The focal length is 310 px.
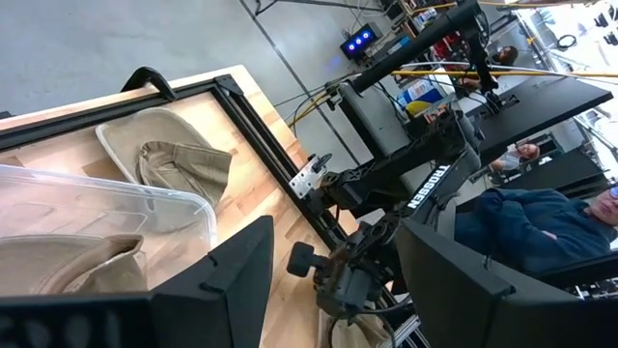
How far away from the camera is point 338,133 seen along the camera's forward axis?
2.920 m

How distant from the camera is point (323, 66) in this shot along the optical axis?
330.4cm

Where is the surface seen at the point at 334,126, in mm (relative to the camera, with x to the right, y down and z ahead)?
(212, -473, 2933)

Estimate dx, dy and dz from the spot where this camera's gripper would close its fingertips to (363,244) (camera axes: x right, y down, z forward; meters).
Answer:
(0.069, 0.083, 0.367)

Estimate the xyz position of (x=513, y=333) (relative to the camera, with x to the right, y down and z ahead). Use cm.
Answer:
(3.6, 2.8, 5.6)

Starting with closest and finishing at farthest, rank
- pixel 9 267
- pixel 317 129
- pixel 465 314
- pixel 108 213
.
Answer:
1. pixel 465 314
2. pixel 9 267
3. pixel 108 213
4. pixel 317 129

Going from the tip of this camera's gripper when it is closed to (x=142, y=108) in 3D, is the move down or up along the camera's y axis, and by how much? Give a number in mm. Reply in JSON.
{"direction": "up", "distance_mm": 138}

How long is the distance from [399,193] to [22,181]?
618 mm

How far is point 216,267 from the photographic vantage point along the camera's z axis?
0.069 meters

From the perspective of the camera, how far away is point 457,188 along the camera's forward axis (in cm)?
50.0

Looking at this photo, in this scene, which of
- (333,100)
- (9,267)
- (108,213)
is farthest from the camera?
(333,100)

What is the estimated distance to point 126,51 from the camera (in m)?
1.587

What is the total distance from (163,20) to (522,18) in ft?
13.231

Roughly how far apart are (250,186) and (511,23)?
4.481 meters

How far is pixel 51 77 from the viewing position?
1.257 metres

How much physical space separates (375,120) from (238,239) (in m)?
0.958

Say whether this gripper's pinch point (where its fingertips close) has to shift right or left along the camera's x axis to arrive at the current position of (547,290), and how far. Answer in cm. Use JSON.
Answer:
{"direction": "right", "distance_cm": 3.7}

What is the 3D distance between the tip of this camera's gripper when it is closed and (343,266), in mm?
385

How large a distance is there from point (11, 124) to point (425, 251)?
53.2cm

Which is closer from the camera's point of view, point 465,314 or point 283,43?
point 465,314

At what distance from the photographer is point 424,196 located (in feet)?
1.575

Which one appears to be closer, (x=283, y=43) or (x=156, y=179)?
(x=156, y=179)

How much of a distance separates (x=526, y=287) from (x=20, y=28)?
1817 mm

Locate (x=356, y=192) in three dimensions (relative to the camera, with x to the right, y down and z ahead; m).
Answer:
(0.097, 0.035, 0.675)

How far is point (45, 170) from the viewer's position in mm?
413

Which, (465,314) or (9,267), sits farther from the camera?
(9,267)

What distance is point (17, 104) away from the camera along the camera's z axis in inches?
44.43
